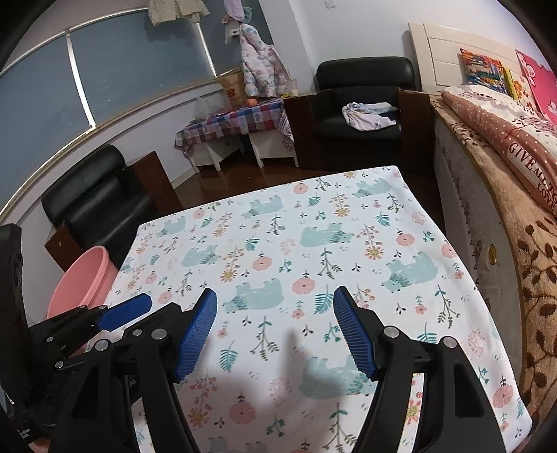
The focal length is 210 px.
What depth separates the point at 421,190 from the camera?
0.979m

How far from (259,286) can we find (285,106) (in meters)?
1.330

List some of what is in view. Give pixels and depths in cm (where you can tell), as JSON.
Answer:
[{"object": "brown patterned blanket", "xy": [504, 216]}, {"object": "pink plastic bin", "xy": [81, 278]}, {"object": "table", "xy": [243, 121], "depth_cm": 147.5}]

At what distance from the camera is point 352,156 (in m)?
1.220

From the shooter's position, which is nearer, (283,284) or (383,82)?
(283,284)

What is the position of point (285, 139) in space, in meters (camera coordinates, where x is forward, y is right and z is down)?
(1.393, 0.065, -0.672)

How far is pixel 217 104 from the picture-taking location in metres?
2.219

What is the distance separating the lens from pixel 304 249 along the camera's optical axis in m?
0.256

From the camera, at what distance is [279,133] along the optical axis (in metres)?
1.469

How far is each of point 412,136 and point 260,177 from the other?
1130mm

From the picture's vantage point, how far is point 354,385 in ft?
0.420

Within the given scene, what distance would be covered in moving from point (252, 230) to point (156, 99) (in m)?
2.142

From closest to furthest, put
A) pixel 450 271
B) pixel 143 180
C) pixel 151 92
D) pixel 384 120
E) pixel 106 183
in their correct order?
pixel 450 271 → pixel 384 120 → pixel 143 180 → pixel 106 183 → pixel 151 92

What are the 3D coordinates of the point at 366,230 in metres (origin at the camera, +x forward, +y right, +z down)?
(0.250, 0.112, -0.007)

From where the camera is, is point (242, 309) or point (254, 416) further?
point (242, 309)

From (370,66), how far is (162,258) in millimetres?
1796

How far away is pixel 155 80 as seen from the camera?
1472mm

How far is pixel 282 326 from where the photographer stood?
18.9cm
